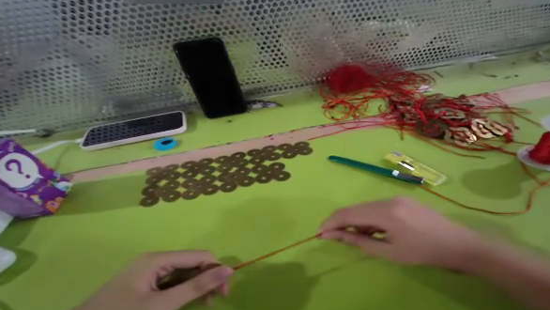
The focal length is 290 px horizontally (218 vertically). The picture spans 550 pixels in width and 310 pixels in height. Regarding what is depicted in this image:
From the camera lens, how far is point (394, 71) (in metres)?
0.62

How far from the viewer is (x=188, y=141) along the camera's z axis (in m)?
0.49

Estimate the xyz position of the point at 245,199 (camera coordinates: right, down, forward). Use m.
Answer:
(-0.034, 0.071, 0.361)

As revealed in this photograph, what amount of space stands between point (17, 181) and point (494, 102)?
69.1cm

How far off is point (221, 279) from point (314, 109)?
1.297 ft

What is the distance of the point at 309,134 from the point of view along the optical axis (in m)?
0.46

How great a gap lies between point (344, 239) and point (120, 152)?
16.12 inches

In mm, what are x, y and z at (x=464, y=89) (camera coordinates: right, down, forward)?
(355, -163, 521)

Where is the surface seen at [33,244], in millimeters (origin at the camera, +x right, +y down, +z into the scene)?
(-268, 133, 357)

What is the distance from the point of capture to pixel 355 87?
56.5 cm

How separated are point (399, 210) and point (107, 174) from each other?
41.2 cm

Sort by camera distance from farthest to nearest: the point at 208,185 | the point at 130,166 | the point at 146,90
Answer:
the point at 146,90, the point at 130,166, the point at 208,185

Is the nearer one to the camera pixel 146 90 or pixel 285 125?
pixel 285 125

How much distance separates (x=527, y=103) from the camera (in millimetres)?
447

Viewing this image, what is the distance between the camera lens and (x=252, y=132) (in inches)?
19.34

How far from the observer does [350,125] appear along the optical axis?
469 mm

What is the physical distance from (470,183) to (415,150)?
0.09m

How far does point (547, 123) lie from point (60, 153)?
2.279 feet

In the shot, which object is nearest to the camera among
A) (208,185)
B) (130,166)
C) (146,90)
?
(208,185)

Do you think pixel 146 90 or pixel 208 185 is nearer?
pixel 208 185

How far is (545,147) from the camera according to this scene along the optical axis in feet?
1.05

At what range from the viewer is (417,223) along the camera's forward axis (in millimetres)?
200
